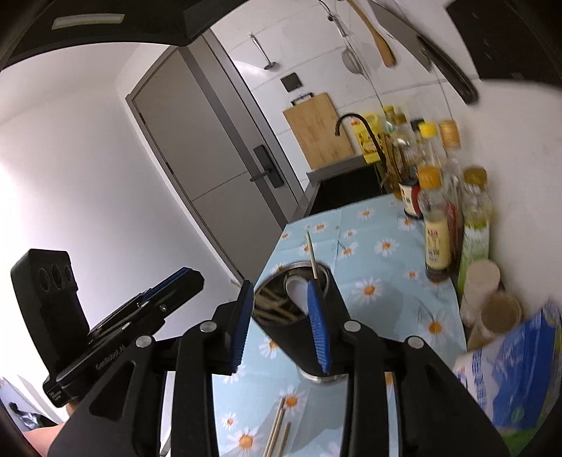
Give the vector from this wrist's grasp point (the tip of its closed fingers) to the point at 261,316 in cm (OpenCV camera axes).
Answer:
(-2.1, 6.2, 11.3)

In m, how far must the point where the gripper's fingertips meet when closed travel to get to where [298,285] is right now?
0.17

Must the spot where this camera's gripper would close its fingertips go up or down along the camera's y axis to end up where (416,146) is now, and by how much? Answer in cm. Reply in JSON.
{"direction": "up", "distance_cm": 21.3}

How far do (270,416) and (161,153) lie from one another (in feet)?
5.66

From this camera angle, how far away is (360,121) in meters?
0.90

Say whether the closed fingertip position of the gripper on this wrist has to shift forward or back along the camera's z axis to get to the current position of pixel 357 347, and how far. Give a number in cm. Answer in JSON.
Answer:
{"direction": "back", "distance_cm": 6.3}

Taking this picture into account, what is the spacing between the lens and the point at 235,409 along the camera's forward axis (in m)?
0.28

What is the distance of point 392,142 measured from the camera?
1.371 feet

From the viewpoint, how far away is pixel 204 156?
1.34 metres

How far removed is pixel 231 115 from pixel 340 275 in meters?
1.13

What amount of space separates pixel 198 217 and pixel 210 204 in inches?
7.40

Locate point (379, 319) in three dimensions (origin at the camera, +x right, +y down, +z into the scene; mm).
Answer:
(170, 145, 317)

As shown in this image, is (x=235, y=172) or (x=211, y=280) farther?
(x=211, y=280)

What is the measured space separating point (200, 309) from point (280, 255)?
4.099ft

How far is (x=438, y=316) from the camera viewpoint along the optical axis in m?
0.25

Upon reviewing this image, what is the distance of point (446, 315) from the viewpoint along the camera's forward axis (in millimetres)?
241

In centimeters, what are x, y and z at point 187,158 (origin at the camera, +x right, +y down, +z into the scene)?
(-65.4, -53.4, 138.7)

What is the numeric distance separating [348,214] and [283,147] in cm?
67.4

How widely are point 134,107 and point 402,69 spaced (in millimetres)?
1801

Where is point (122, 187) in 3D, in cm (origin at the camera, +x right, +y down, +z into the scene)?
(-109.6, -32.0, 119.6)

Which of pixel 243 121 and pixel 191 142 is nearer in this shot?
pixel 243 121

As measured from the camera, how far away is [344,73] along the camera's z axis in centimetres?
81.3

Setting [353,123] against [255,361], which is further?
[353,123]

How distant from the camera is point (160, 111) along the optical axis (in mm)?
1208

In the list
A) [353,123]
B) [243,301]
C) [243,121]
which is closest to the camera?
[243,301]

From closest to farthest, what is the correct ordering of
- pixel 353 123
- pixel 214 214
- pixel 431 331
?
pixel 431 331, pixel 353 123, pixel 214 214

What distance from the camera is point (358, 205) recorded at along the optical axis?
0.68 m
